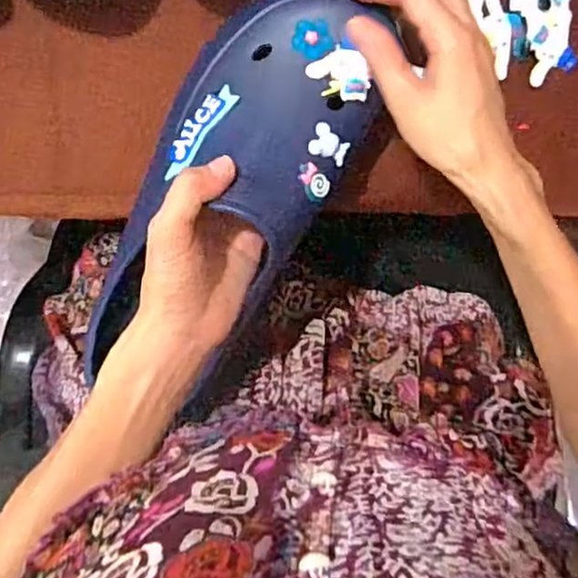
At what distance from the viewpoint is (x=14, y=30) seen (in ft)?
1.411

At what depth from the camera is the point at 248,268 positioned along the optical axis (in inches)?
16.04

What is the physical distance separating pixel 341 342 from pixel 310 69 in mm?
248

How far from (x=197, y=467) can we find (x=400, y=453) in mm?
108

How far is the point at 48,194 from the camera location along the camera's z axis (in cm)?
45.4

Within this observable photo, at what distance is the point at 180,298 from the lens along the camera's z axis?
36.2cm

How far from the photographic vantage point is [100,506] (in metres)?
0.369

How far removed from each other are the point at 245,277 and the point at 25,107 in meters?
0.201

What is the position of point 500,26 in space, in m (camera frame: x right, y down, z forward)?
(0.152, -0.188, 0.436)

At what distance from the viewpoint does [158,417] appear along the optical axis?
40.0cm

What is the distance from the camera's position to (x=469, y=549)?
1.029ft

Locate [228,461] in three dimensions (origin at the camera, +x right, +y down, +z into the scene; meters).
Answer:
(-0.030, 0.078, 0.356)

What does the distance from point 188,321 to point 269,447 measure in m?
0.077

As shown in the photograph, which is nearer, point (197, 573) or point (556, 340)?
point (197, 573)

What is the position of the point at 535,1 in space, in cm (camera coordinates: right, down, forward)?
(18.0, -20.8, 43.6)

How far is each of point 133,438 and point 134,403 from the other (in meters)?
0.021

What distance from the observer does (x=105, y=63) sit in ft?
1.450

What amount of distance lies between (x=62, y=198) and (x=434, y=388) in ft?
0.996

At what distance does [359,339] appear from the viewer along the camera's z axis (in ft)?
1.831
